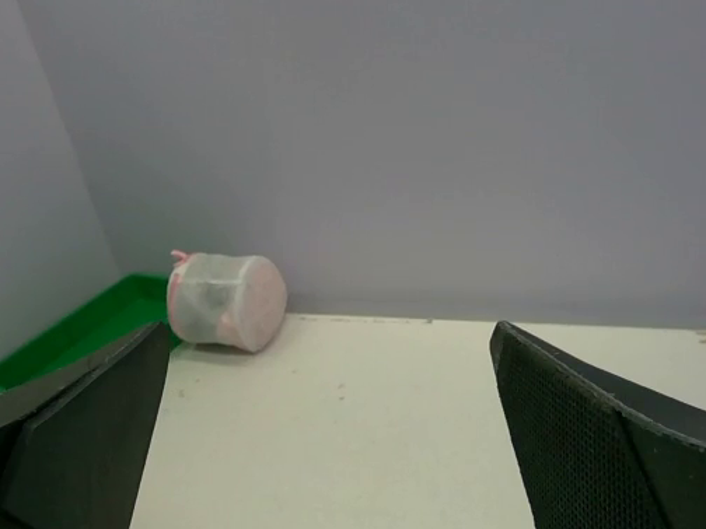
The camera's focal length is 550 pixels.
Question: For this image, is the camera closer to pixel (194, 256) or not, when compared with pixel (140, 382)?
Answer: No

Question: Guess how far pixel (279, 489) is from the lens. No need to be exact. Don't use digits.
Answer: Six hundred seventy millimetres

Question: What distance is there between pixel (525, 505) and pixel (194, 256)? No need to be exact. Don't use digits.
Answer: Six hundred forty-two millimetres

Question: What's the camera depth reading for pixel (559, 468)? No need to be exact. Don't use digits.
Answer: One hundred six millimetres

